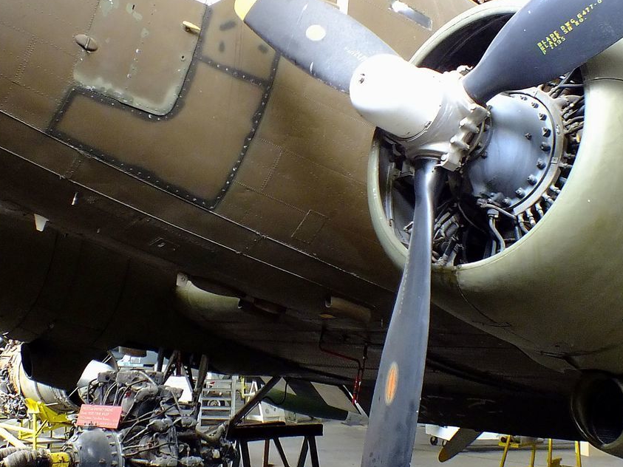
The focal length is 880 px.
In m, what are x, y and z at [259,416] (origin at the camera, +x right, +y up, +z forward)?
(-1.16, -4.06, 19.53)

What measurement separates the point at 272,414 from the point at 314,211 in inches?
616

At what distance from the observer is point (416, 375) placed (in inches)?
161

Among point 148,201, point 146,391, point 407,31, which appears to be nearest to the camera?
point 148,201

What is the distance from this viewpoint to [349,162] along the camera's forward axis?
521cm

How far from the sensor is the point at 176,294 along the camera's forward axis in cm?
795

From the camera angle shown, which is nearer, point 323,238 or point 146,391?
point 323,238

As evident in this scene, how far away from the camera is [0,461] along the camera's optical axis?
8.68 metres

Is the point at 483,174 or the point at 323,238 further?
the point at 323,238

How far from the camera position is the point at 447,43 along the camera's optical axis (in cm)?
485

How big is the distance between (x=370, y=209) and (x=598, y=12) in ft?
4.86

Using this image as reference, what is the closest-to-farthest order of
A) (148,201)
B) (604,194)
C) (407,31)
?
(604,194) → (148,201) → (407,31)

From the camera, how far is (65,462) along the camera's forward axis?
763 cm

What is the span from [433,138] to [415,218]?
0.39 meters

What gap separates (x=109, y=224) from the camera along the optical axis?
4.93 m

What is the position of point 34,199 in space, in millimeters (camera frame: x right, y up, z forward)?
(-1513, 188, 4763)

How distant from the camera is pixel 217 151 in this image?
15.7ft

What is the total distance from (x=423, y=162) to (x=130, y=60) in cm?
158

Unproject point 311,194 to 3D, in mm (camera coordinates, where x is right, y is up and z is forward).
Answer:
(-2, 227, 5120)

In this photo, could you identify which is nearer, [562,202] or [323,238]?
[562,202]

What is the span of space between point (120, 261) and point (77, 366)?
1299mm

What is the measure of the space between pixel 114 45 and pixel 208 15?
1.91 ft

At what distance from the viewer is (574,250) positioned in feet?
13.1
